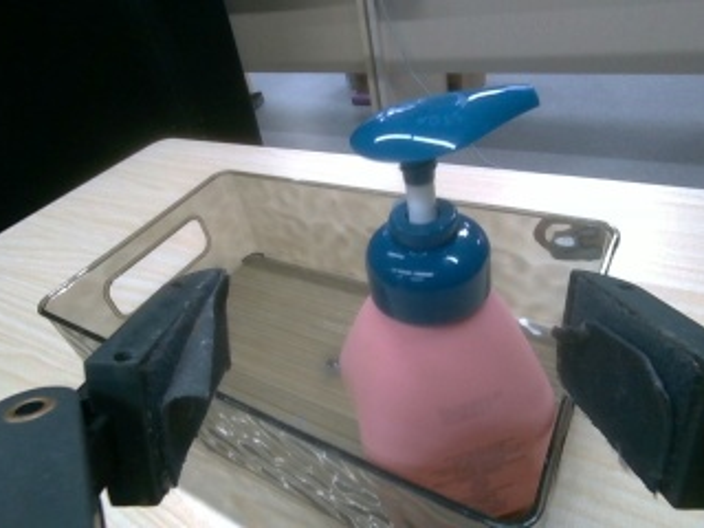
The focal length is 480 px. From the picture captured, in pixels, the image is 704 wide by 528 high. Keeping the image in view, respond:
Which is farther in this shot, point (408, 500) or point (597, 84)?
point (597, 84)

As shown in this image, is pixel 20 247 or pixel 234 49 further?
pixel 234 49

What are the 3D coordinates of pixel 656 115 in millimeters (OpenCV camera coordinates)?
(1145, -559, 1792)

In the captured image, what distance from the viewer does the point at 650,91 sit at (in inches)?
76.60

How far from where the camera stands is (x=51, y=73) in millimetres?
1013

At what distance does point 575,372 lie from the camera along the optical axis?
0.311ft

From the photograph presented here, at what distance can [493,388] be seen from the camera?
5.79 inches

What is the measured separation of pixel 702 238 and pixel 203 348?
13.85 inches

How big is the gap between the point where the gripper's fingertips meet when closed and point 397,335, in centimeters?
3.7

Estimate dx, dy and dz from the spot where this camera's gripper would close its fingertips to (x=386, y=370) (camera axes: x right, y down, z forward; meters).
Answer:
(0.002, 0.027, 0.036)

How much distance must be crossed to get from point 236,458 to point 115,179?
449 mm

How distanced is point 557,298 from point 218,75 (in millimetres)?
1305

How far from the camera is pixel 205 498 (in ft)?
0.766

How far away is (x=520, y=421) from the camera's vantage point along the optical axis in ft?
0.509

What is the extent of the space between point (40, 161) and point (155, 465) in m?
1.181

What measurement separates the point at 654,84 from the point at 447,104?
7.705 feet

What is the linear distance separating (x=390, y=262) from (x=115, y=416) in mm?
88

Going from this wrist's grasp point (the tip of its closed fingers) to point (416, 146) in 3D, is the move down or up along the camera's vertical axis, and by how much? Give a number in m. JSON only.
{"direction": "up", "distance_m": 0.035}

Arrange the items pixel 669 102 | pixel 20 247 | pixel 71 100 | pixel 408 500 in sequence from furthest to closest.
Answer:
pixel 669 102 → pixel 71 100 → pixel 20 247 → pixel 408 500

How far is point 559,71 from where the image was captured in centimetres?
141.9

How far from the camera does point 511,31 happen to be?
4.618 feet

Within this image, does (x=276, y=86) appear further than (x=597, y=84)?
Yes

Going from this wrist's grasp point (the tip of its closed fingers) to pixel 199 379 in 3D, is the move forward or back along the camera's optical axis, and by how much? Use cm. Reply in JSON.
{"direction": "back", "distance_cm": 3.0}

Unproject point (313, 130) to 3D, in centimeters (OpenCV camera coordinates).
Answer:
(-17.9, -61.7, 221.4)

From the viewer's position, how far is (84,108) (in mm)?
1100

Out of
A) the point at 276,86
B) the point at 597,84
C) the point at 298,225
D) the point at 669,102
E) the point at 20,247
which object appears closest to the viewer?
the point at 298,225

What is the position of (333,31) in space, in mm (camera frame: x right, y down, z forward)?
(-65, -807, 1656)
